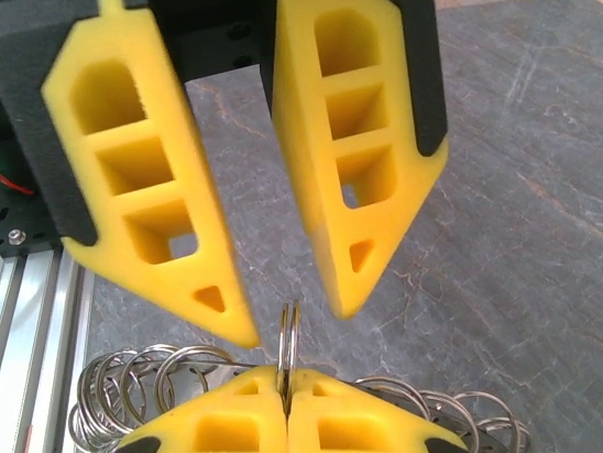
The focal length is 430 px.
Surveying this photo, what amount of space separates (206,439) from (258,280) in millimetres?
268

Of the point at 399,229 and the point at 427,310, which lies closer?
the point at 399,229

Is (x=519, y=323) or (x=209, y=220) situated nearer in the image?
(x=209, y=220)

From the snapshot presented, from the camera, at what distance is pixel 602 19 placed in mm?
617

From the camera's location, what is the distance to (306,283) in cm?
33.4

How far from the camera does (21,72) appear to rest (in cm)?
6.7

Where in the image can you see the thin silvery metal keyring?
(287,337)

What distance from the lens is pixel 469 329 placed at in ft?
1.004

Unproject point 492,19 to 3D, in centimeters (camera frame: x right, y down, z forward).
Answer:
(27.7, -30.0, 62.6)

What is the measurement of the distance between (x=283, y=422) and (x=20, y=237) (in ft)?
1.234

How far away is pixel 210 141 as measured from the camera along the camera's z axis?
17.84 inches

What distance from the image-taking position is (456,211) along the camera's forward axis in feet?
1.248

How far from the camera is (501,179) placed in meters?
0.406

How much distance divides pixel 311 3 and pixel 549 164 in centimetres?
41.9

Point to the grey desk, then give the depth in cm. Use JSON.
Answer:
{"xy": [551, 187], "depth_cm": 39.7}

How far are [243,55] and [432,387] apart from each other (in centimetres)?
24.2

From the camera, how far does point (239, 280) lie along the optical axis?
3.31 inches

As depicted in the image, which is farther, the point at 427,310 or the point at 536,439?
the point at 427,310

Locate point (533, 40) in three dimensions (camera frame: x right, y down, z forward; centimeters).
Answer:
(31.2, -25.0, 58.3)
